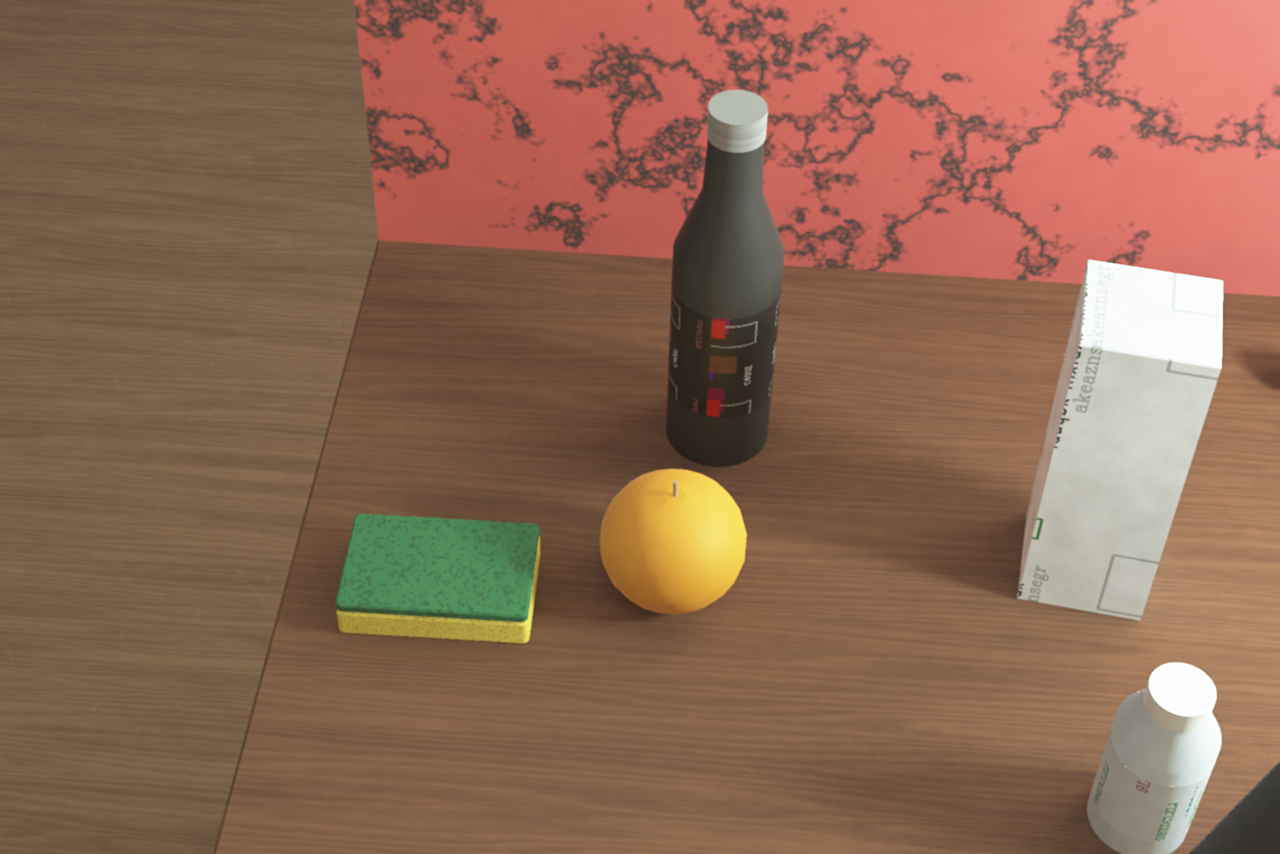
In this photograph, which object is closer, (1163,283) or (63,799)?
(1163,283)

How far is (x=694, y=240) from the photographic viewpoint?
100.6 centimetres

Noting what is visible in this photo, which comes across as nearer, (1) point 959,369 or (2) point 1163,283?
(2) point 1163,283

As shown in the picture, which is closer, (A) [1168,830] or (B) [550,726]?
(A) [1168,830]

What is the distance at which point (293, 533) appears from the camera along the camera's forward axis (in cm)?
203.2

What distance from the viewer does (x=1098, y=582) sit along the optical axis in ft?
3.333

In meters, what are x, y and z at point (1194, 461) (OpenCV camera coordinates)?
(0.323, 0.020, 1.115)

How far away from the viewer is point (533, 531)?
3.397ft

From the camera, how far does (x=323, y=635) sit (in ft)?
3.326

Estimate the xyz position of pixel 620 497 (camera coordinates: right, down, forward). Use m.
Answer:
(-0.010, 0.037, 1.005)

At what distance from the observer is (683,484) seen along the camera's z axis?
0.998 meters

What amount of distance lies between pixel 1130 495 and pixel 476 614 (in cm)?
34.0

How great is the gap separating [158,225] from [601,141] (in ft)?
4.242

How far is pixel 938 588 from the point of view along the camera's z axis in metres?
1.044

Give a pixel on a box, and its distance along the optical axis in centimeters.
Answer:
[1120, 437], 94.1 centimeters

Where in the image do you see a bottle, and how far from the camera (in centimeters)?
[725,296], 101.3 centimeters

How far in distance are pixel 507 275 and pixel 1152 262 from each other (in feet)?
1.400

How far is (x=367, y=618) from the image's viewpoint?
1003 millimetres

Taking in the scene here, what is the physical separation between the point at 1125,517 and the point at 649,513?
24.3 cm
